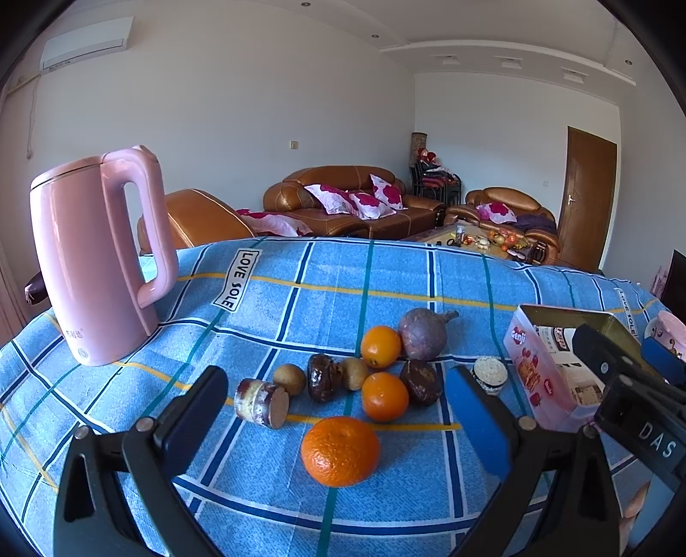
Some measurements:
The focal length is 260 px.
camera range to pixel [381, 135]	3.17 m
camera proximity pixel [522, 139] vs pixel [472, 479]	pixel [472, 479]
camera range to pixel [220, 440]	0.15 m
